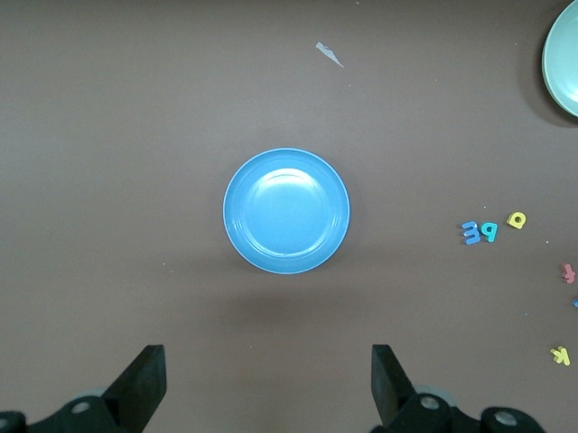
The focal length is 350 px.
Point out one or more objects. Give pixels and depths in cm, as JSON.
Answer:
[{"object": "blue plate", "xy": [284, 211], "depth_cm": 56.2}]

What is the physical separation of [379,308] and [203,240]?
31.5 centimetres

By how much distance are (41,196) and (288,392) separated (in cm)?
52.8

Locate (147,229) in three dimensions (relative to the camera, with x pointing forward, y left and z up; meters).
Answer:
(0.572, 0.236, -0.015)

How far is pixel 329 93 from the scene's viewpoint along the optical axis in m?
0.55

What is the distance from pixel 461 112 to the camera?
0.56 m

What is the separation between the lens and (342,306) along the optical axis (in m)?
0.59

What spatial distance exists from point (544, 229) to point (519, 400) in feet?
1.00

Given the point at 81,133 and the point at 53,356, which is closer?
the point at 81,133

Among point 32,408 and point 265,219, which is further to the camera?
point 32,408

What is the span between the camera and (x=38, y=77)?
545 mm

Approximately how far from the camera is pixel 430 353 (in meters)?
0.60

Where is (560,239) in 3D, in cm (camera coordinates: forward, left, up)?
(58.1, -45.0, -3.2)

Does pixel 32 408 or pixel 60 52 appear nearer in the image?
pixel 60 52

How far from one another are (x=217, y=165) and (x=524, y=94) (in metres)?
0.51

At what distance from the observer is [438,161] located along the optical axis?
0.56 metres

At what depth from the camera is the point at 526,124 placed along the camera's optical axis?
0.56 metres

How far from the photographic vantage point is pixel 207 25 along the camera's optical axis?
53.9 centimetres
